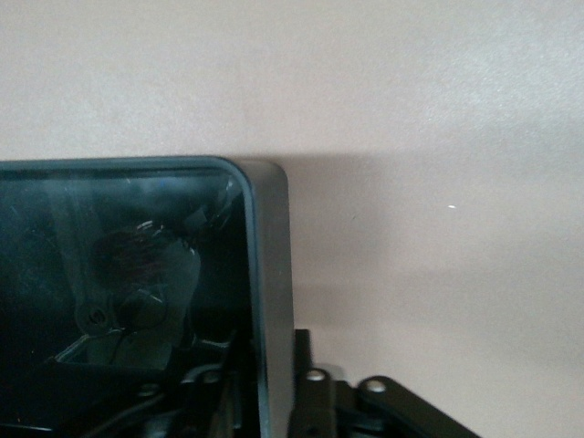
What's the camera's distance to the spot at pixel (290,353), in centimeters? About 16.6 centimeters.
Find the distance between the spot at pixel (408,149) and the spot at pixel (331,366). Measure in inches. About 5.6 inches, straight-line.
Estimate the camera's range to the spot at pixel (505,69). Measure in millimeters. Roughly 175 millimeters.
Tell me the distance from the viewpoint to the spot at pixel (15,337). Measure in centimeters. Around 23.1 centimeters.
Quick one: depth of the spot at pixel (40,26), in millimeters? About 209 millimeters from the camera.
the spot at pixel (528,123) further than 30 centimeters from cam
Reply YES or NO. NO
